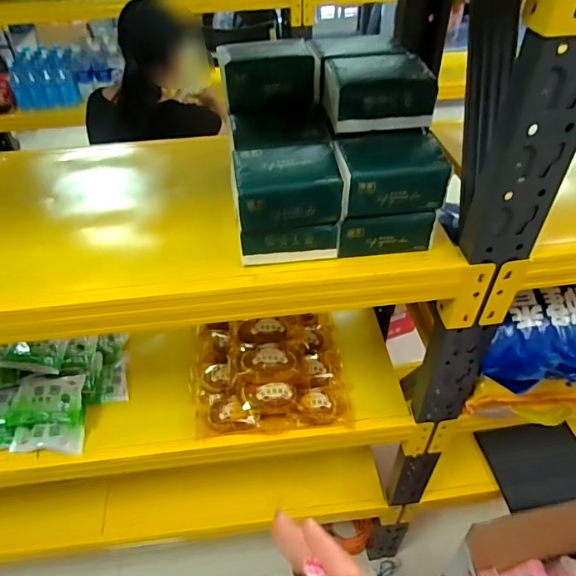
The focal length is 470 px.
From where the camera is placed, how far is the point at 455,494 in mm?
1098

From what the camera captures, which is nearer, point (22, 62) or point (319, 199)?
point (319, 199)

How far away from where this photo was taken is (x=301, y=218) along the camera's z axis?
1.747ft

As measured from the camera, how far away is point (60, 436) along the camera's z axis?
31.19 inches

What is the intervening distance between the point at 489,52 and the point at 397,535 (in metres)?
1.124

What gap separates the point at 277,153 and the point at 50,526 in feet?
3.282

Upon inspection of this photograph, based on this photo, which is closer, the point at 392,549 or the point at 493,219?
the point at 493,219

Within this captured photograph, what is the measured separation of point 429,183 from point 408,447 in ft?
1.849

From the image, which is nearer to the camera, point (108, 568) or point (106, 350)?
point (106, 350)

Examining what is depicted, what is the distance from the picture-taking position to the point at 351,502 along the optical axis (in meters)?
1.246

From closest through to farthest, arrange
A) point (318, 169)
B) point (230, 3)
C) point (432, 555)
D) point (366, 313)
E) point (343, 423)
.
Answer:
point (318, 169), point (343, 423), point (366, 313), point (432, 555), point (230, 3)

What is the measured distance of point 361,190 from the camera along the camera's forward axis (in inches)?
20.40

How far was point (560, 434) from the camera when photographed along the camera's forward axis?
1226 millimetres

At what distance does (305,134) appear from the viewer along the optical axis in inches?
22.97

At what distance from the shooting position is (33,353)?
2.652 ft

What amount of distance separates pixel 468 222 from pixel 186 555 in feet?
4.292

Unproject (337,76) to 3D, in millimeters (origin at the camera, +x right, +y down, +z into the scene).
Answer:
(59, -252, 562)

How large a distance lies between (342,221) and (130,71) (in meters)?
0.995

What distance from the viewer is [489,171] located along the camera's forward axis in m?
0.530

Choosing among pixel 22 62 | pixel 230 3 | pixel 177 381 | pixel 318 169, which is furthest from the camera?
pixel 230 3

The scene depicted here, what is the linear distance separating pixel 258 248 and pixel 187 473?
863mm

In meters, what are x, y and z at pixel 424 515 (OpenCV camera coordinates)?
(0.394, 0.656, 1.333)

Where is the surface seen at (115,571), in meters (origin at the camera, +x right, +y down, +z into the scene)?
(-0.493, 0.809, 1.309)
